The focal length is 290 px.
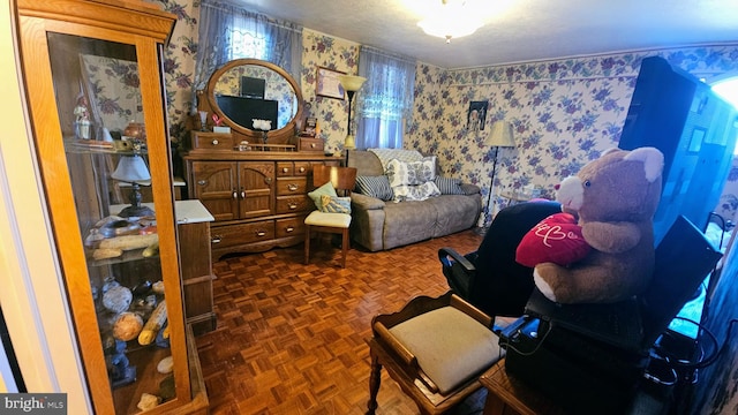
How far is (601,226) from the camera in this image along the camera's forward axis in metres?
0.63

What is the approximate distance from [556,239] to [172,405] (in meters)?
1.46

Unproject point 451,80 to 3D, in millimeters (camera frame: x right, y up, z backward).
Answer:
(1206, 1864, -4297)

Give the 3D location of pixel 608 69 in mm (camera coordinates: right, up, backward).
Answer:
(2471, 1423, -3033)

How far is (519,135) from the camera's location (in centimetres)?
375

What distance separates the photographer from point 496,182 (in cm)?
405

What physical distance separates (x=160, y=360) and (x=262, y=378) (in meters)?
0.49

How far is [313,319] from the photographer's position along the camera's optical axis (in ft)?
6.35

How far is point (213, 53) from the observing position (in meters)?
2.59

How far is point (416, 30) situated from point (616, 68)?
2.09m

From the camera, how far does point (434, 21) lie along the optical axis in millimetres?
1921

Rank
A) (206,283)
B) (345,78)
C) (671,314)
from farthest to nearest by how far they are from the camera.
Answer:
(345,78) → (206,283) → (671,314)

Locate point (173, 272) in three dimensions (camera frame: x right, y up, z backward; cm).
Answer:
(-69, -23, -104)

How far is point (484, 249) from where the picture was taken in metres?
1.38

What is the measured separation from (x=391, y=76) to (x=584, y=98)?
219 cm

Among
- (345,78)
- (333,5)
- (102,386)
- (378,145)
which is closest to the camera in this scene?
(102,386)

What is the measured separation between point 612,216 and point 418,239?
8.91 feet

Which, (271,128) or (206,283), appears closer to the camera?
(206,283)

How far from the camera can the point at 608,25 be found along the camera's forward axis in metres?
2.31

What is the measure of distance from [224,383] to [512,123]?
3981 millimetres

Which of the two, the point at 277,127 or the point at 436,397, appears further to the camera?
the point at 277,127

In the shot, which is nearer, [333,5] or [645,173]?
[645,173]

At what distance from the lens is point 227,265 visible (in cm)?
256
